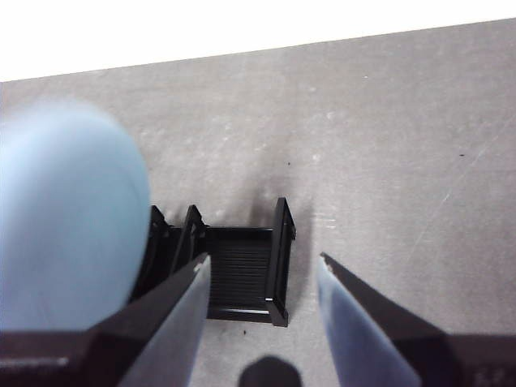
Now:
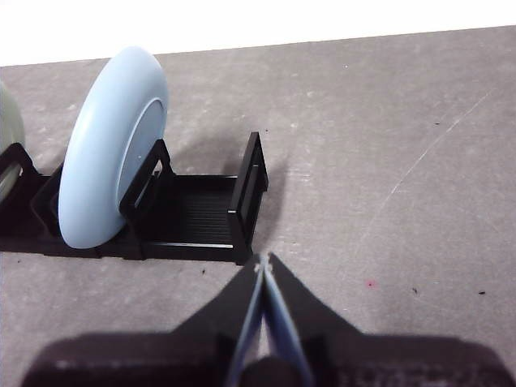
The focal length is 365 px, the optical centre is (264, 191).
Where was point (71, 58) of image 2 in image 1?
[83, 69]
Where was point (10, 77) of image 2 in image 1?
[27, 95]
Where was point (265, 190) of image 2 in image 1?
[293, 239]
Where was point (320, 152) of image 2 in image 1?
[344, 192]
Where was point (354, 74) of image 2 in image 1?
[374, 87]
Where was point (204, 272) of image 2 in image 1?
[245, 332]
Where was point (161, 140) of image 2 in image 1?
[193, 206]
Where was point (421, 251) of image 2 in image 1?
[445, 312]
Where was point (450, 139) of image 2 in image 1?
[475, 175]
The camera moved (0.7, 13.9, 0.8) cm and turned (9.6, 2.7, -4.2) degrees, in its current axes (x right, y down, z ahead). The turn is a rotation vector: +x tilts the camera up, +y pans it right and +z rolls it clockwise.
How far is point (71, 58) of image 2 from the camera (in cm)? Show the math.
In image 1: (83, 69)
Lens distortion: small
With the camera's turn undone = (83, 69) rotated by (-9.6, -2.7, 4.2) degrees = (77, 119)
Parallax in y = 119 - 58 = 61 px
Pixels from centre = 119 - 191 = -72 px
Depth = (focal length * move down - pixels from centre * move ahead) / parallax = (365 * 13.9 - (-72) * 0.8) / 61 = (5073.5 - (-57.6)) / 61 = 5131.1 / 61 = 84.1 cm
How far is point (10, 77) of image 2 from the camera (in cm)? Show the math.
In image 1: (27, 95)
Lens distortion: small
With the camera's turn undone = (27, 95) rotated by (-9.6, -2.7, 4.2) degrees = (16, 139)
Parallax in y = 139 - 77 = 62 px
Pixels from centre = 139 - 191 = -52 px
Depth = (focal length * move down - pixels from centre * move ahead) / parallax = (365 * 13.9 - (-52) * 0.8) / 62 = (5073.5 - (-41.6)) / 62 = 5115.1 / 62 = 82.5 cm
